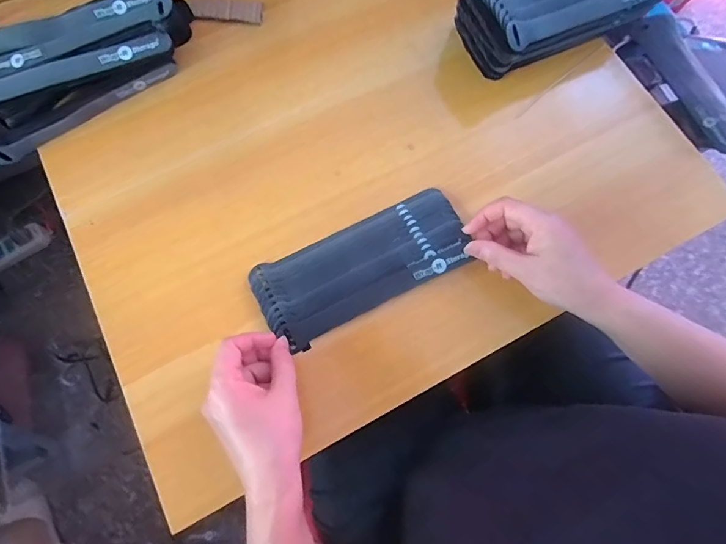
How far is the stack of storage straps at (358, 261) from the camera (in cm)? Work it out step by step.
Edges: (263, 316), (460, 218)
Real size ≈ 20.1 cm
Size in pixels = √((460 − 263)² + (316 − 218)²) = 220 px
Focal length ≈ 420 px
Distance = focal length × real size ÷ size in pixels = 420 × 20.1 ÷ 220 = 38.4 cm
